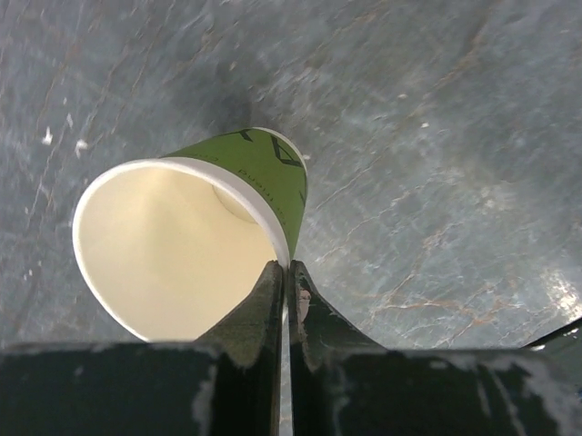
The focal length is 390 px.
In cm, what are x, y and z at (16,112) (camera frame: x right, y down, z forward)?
(-19.2, -7.4, 27.2)

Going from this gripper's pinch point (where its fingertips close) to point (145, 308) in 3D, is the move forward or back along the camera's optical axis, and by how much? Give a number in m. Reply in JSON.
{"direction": "forward", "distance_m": 0.020}

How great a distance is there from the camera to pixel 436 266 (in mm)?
288

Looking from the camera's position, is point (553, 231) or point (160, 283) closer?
point (160, 283)

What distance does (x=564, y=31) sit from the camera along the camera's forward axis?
22.7 centimetres

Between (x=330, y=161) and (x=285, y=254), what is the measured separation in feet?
0.462

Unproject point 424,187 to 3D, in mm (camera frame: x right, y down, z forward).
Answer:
(91, -21, 268)

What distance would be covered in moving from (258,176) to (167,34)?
5.95 inches

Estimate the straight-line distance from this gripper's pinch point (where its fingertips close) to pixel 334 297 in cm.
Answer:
16.6

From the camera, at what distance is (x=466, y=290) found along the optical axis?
0.293m

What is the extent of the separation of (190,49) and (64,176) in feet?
0.440

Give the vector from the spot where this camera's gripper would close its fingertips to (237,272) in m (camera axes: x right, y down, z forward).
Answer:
(-0.025, 0.008, 0.048)

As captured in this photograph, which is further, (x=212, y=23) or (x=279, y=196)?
(x=212, y=23)

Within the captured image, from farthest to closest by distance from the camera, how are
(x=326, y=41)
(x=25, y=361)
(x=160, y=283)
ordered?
(x=326, y=41)
(x=160, y=283)
(x=25, y=361)

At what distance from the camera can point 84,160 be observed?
281 mm

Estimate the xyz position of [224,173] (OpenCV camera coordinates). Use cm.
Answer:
(-2.3, -1.6, 13.6)

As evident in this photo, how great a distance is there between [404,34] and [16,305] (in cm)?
36.9

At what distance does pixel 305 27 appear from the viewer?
0.238m

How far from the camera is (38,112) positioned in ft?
0.889

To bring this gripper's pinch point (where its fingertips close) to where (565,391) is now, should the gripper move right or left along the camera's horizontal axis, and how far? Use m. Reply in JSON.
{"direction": "right", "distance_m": 0.024}

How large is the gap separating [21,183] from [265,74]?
7.89 inches

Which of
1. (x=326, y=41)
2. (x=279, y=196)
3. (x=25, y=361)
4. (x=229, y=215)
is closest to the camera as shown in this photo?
(x=25, y=361)

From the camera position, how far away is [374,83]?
24.6 centimetres

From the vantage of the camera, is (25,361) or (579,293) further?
(579,293)

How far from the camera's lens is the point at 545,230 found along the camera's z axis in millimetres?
272

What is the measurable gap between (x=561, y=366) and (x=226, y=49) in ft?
1.138

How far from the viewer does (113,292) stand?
0.162 metres
